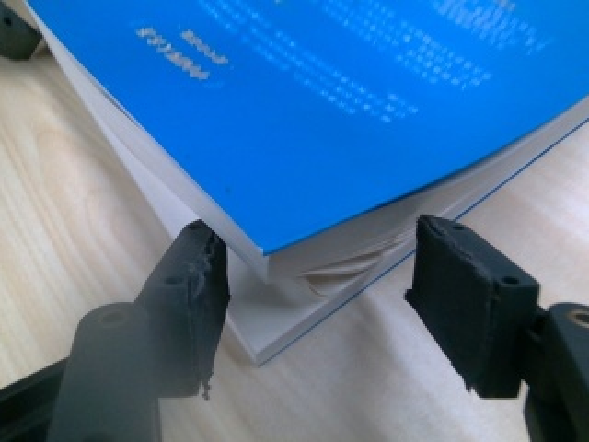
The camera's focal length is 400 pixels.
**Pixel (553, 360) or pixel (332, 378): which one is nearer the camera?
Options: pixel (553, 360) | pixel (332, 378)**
pixel (553, 360)

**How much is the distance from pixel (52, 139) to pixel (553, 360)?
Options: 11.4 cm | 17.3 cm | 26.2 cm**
17.3 cm

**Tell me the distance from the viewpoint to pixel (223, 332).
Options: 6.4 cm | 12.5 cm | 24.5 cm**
12.5 cm

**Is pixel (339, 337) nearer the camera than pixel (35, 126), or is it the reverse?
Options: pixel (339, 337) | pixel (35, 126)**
pixel (339, 337)

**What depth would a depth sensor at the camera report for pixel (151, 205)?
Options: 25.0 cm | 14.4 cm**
14.4 cm

